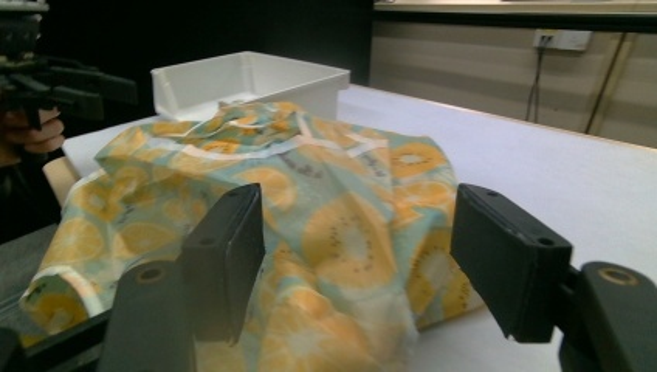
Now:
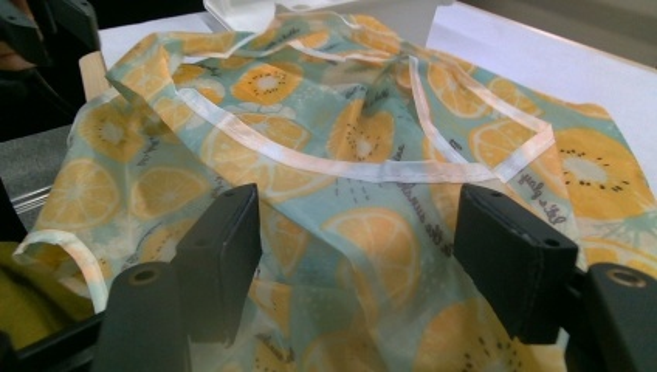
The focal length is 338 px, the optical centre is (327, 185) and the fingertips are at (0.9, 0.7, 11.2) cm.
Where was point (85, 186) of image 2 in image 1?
[78, 235]
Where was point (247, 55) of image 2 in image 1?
[200, 136]
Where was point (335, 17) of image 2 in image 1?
[261, 106]
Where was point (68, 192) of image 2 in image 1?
[65, 240]
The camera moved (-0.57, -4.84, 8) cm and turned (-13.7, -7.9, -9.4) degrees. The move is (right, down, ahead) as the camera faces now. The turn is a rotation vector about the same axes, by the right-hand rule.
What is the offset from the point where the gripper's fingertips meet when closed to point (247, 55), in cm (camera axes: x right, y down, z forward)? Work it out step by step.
Match in image 1: (200, 136)
Lens distortion: small
With the camera's turn undone = (200, 136) rotated by (13.7, 7.9, 9.4) degrees = (260, 35)
Parallax in y = 35 - 55 = -20 px
Pixels from centre = 35 - 185 = -150 px
Depth = (focal length * move down - pixels from centre * move ahead) / parallax = (338 * (-4.84) - (-150) * 8) / (-20) = (-1635.92 - (-1200)) / (-20) = -435.92 / (-20) = 21.8 cm
Right of the camera ≈ -5.3 cm
Down from the camera ≈ -8.5 cm
From the fingertips = (right, down, depth) - fingertips = (-5.3, -8.5, 21.8) - (0.9, 0.7, 11.2) = (-6.2, -9.2, 10.6) cm
Would closing now pinch that exact spot? no
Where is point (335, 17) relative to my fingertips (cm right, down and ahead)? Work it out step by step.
Match in image 1: (261, 106)
Lens distortion: small
With the camera's turn undone = (261, 106) rotated by (13.7, 7.9, 9.4) degrees = (326, 9)
Parallax in x = 326 - 335 = -9 px, too small to triangulate
Depth ≈ 24.2 cm
Right of the camera = (x - centre x) * depth / focal length = (335 - 327) * 24.2 / 338 = 0.6 cm
Down from the camera = (y - centre y) * depth / focal length = (17 - 185) * 24.2 / 338 = -12.0 cm
From the fingertips = (right, down, depth) - fingertips = (0.6, -12.0, 24.2) - (0.9, 0.7, 11.2) = (-0.3, -12.7, 13.0) cm
Would closing now pinch that exact spot? no
